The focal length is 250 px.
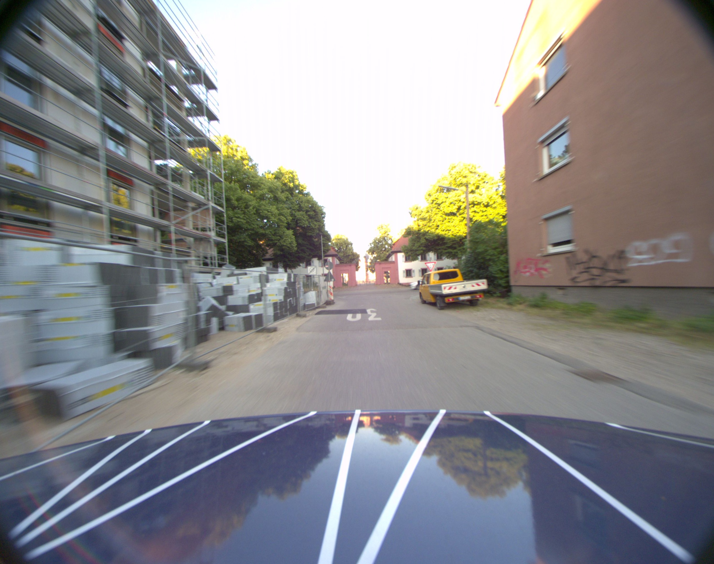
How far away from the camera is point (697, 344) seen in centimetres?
465

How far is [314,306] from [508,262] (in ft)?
32.4

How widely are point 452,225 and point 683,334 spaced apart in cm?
2987

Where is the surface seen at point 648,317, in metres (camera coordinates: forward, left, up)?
(5.89, -6.81, -0.76)

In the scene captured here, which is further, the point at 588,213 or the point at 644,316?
the point at 588,213

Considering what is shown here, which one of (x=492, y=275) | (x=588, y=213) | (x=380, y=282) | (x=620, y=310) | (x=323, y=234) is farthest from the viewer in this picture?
(x=380, y=282)

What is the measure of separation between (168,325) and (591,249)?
35.8 feet

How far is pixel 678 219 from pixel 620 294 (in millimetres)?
2066

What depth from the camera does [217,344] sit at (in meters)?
7.42

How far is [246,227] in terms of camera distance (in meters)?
24.0

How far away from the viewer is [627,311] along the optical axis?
6.32 m

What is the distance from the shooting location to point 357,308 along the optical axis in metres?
15.2

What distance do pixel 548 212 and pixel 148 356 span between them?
38.7 feet

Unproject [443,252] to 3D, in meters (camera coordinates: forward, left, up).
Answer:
(35.70, -12.19, 4.62)

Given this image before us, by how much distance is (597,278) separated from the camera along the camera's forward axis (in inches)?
277

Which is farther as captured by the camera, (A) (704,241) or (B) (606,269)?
(B) (606,269)

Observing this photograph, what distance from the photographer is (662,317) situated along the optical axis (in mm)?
5619

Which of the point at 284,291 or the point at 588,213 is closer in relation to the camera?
the point at 588,213

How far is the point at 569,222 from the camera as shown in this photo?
805 centimetres

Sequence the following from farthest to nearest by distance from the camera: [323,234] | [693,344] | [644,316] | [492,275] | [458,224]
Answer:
[323,234] > [458,224] > [492,275] > [644,316] > [693,344]

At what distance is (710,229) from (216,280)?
1711 centimetres

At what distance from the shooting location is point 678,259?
5249mm

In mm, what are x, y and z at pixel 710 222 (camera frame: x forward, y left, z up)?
(4744, -6655, 1168)
